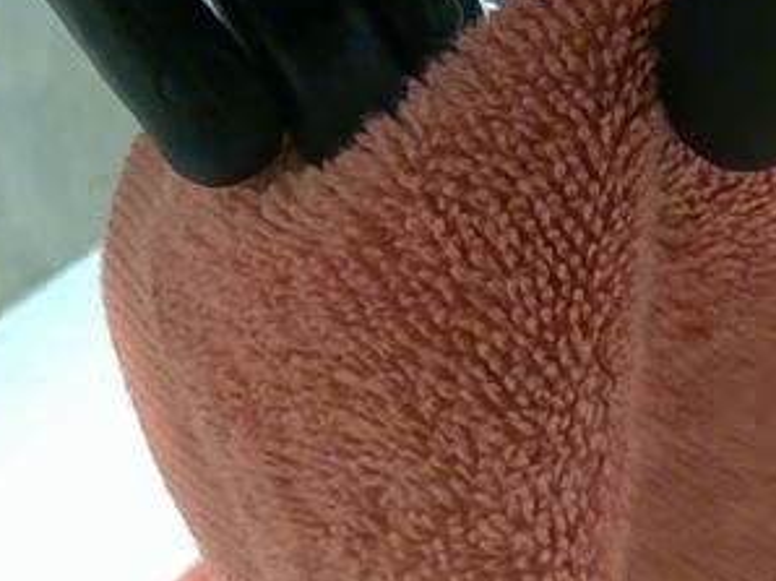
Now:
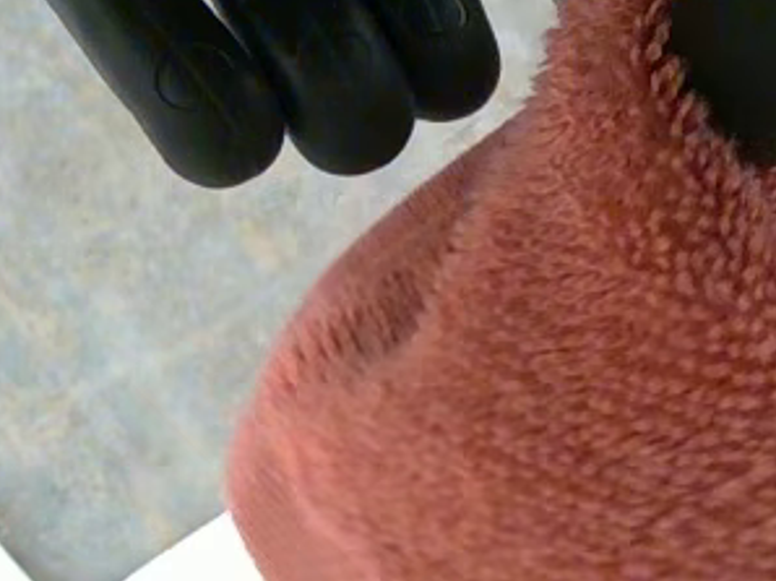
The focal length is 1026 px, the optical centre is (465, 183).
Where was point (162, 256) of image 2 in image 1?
out of view
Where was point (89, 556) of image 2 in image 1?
out of view
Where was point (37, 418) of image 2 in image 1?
out of view
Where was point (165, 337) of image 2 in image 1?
out of view
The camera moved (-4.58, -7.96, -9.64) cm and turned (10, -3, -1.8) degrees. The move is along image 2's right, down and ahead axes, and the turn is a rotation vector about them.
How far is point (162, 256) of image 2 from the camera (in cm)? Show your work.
Match in image 1: out of view, so can't triangulate
Estimated depth ≈ 68.5 cm
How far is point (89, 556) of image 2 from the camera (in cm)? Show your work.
Match in image 1: out of view, so can't triangulate
Estimated depth ≈ 70.8 cm
